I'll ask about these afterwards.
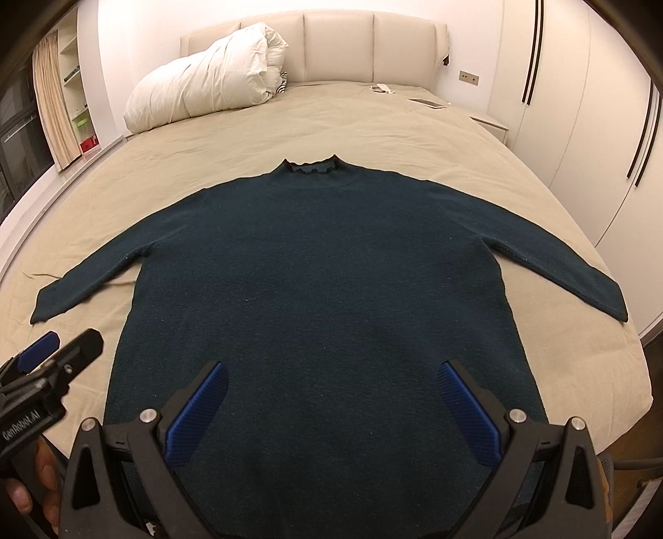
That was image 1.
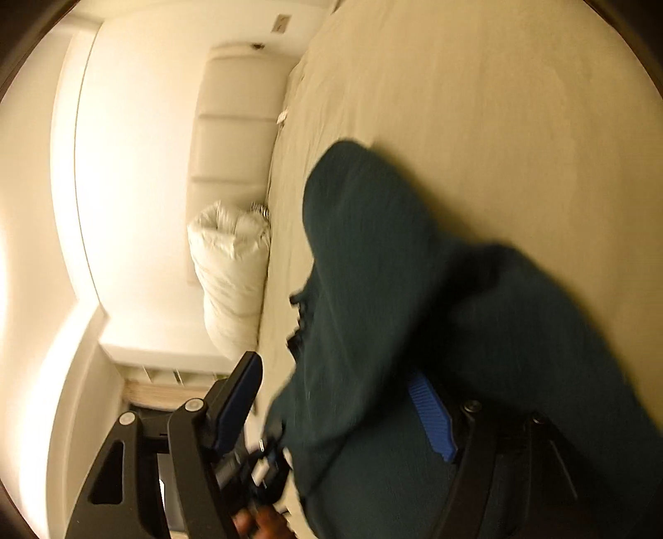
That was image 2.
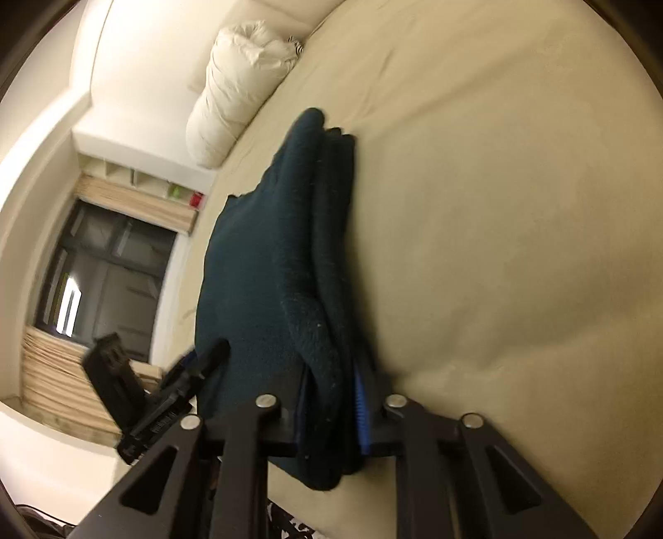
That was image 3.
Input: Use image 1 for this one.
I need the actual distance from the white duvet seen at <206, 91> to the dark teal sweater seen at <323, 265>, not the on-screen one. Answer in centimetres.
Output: distance from the white duvet seen at <206, 91> to the dark teal sweater seen at <323, 265> is roughly 120.0 centimetres
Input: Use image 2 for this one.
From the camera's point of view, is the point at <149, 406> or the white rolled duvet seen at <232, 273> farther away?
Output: Of the white rolled duvet seen at <232, 273> and the point at <149, 406>, the one sitting further away is the point at <149, 406>.
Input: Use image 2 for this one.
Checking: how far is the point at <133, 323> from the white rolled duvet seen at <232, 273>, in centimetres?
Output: A straight line from the point at <133, 323> to the white rolled duvet seen at <232, 273> would be 197.4 centimetres long.
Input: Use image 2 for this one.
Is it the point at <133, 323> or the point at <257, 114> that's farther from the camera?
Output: Of the point at <133, 323> and the point at <257, 114>, the one with the larger depth is the point at <133, 323>.
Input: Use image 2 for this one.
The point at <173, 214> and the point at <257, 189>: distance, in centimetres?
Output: The straight-line distance between the point at <173, 214> and the point at <257, 189> is 80.3 centimetres.
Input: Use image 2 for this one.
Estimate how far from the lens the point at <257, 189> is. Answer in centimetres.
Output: In camera coordinates, the point at <257, 189> has a depth of 169.9 centimetres.
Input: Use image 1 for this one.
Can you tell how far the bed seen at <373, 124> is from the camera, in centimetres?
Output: The camera is separated from the bed seen at <373, 124> by 68.5 centimetres.
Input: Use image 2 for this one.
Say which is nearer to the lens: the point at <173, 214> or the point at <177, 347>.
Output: Of the two, the point at <173, 214> and the point at <177, 347>, the one nearest the camera is the point at <173, 214>.
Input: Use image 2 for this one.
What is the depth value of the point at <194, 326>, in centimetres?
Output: By my estimate, the point at <194, 326> is 237.5 centimetres from the camera.
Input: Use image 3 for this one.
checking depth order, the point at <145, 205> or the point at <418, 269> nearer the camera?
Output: Of the point at <145, 205> and the point at <418, 269>, nearest the camera position is the point at <418, 269>.
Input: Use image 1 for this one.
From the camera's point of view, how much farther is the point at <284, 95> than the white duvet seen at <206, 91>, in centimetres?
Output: The difference in camera distance, the point at <284, 95> minus the white duvet seen at <206, 91>, is 28.1 centimetres.
